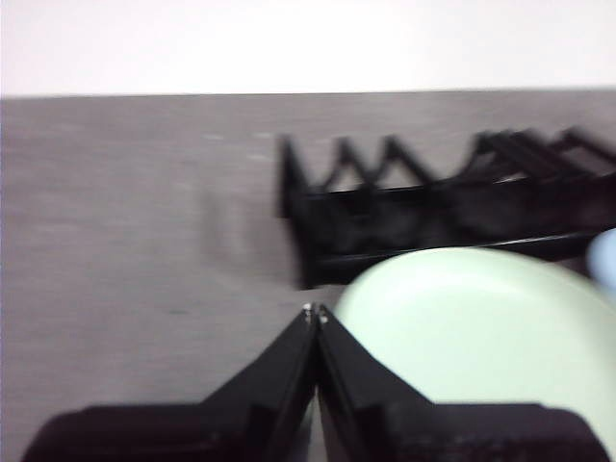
At what distance from the camera does the spot at pixel (354,86) appear? In metres, please. No need to be exact. -> 0.80 m
I want to know how far the green plate at pixel (481,331) is from the spot at pixel (28,327). In metres, please. No need to be exact. -> 0.30 m
quick check: the spot at pixel (542,173) or the green plate at pixel (481,331) closer to cam? -> the green plate at pixel (481,331)
Give me the range from the camera to the spot at pixel (44,417). In metres, please. No need to be exact. -> 0.23 m
Which of the spot at pixel (462,117) and the spot at pixel (28,327) is at the greater distance from the camera? -> the spot at pixel (462,117)
So how far away from us is the spot at pixel (101,110) in this picture? In metres, please. No need to be exact. -> 0.63 m
What depth does the camera see the spot at pixel (173,425) at? In metres, please. No need to be exact. -> 0.05 m
Distance of the spot at pixel (462,117) relative to the spot at pixel (173,425)? In metres, please. No need to be exact. -> 0.72 m
